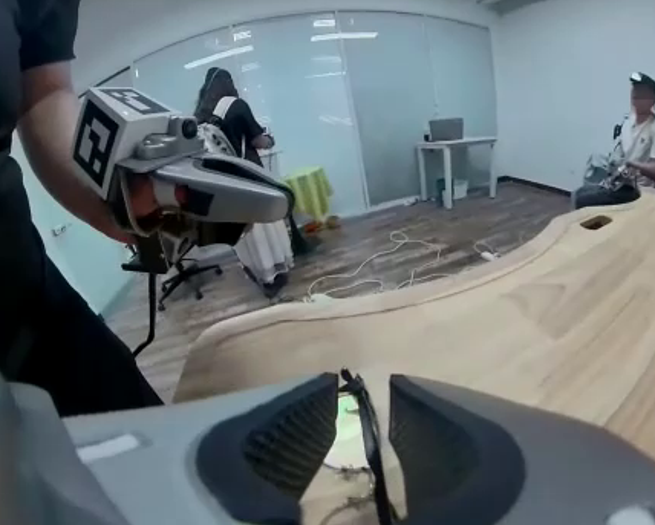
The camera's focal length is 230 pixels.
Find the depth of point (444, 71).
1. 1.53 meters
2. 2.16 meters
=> 2
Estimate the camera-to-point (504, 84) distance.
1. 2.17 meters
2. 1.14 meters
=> 1
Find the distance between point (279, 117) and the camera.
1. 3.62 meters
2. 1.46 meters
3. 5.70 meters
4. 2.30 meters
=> 4
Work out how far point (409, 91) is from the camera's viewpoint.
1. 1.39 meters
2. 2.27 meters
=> 2
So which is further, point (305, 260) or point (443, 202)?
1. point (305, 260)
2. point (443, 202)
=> 2
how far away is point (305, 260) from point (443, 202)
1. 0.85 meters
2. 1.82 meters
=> 2
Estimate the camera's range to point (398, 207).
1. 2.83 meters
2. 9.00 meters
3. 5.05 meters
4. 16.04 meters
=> 1
